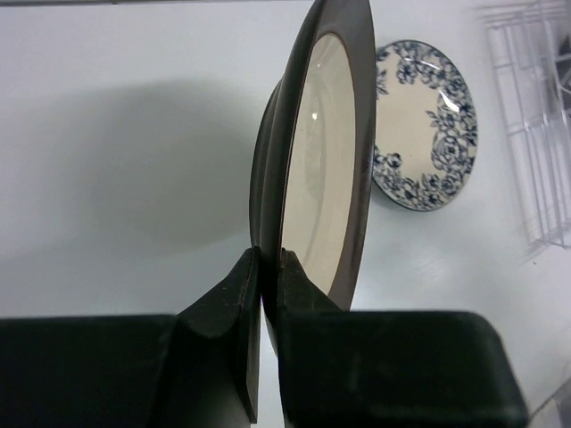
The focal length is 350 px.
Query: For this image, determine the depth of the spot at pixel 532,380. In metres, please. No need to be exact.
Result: 0.59
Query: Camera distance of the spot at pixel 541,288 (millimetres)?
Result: 605
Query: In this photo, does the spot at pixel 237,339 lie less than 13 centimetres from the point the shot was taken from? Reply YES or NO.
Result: YES.
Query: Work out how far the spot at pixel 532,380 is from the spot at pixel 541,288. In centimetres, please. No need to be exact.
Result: 16
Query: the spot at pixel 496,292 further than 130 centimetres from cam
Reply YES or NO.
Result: NO.
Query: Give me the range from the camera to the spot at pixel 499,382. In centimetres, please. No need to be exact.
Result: 3
